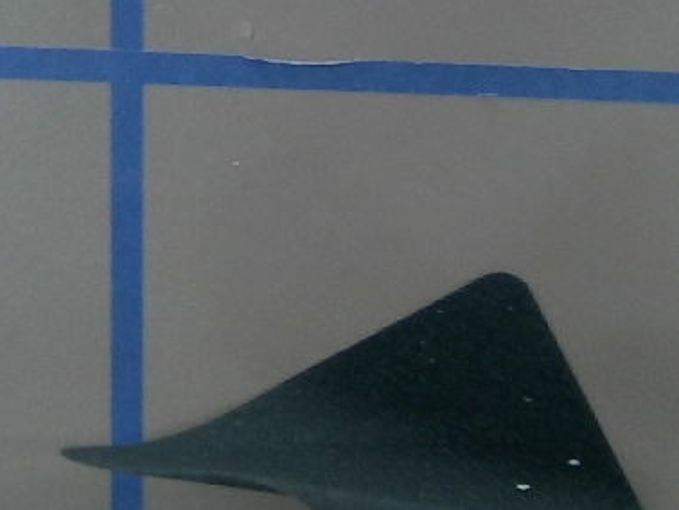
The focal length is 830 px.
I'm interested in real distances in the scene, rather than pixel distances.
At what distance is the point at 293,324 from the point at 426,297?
4.3 cm

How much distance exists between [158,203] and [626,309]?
5.99 inches

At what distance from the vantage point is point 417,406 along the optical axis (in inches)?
10.24

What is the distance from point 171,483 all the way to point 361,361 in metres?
0.072

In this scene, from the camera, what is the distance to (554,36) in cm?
26.2

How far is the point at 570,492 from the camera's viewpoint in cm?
26.4

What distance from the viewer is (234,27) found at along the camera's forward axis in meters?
0.254

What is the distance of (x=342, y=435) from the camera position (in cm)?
25.7

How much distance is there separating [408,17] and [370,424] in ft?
0.417

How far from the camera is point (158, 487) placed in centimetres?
26.3

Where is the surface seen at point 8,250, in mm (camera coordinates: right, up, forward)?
(-103, 1, 253)

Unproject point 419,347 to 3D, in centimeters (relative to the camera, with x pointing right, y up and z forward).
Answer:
(2.5, -2.9, 26.3)

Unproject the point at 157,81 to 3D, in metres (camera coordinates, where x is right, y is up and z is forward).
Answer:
(-0.057, 0.054, 0.253)

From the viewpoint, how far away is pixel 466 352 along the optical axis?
26.4 centimetres

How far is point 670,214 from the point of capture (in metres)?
0.269

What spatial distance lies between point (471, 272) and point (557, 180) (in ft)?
0.131

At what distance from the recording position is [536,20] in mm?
261

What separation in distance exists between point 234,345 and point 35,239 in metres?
0.070
